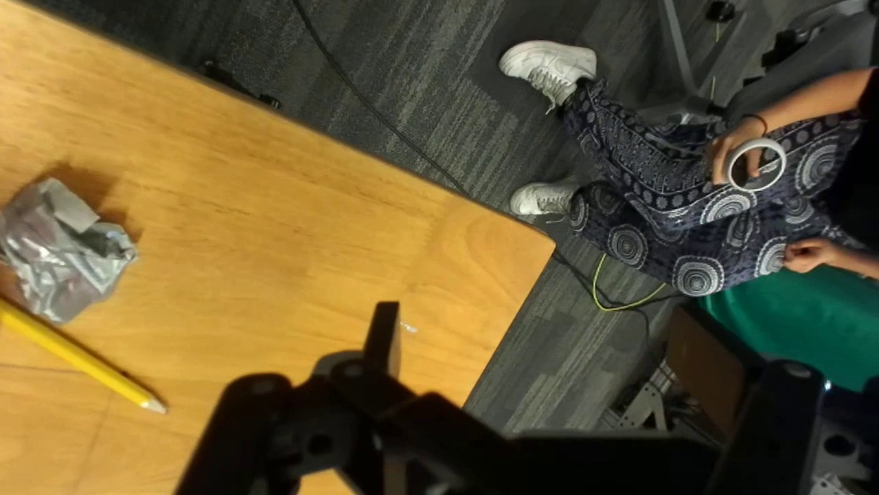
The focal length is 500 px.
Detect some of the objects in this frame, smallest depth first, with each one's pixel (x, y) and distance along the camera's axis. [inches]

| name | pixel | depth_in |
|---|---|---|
| crumpled silver wrapper | [65, 260] | 7.4 |
| yellow pencil | [12, 318] | 8.0 |
| white sneaker | [554, 69] | 49.4 |
| white sneaker | [532, 199] | 57.8 |

